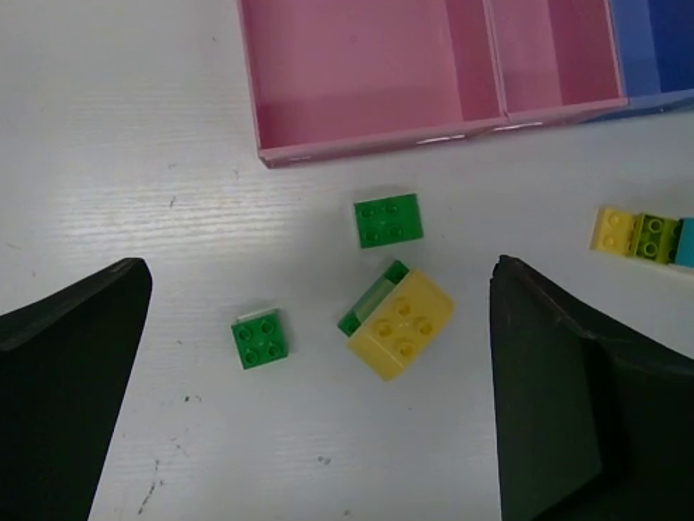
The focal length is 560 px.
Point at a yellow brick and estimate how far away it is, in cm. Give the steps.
Pixel: (403, 323)
Edges: (367, 364), (438, 287)
Size in the image = sqrt((438 - 367)^2 + (364 - 287)^2) = 105 px
Physical size ≈ 6.0 cm
Depth = focal length * physical size / size in the image = 560 * 6.0 / 105 = 32.0 cm
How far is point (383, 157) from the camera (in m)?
0.40
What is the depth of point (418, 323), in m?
0.31
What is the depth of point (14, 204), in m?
0.39
